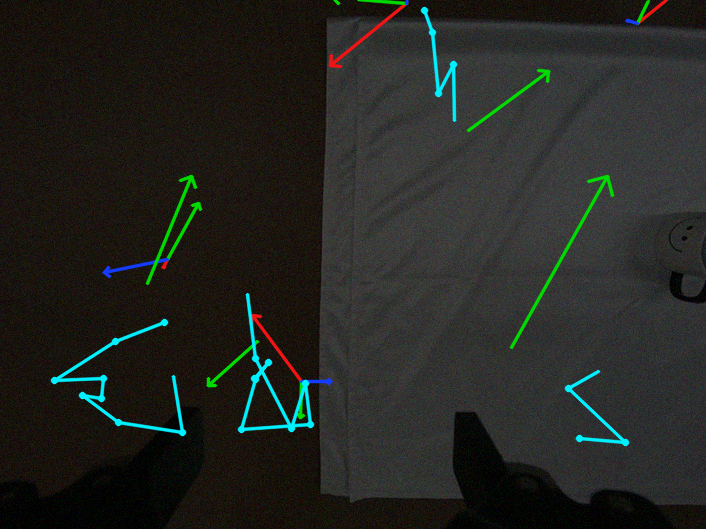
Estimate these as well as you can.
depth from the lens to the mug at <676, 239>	56.6 cm
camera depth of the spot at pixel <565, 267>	61.4 cm
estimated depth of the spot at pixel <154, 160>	57.8 cm
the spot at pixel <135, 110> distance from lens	56.8 cm
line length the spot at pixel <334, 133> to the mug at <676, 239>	47.9 cm
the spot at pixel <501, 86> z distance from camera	57.4 cm
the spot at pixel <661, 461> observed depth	66.4 cm
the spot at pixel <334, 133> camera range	57.9 cm
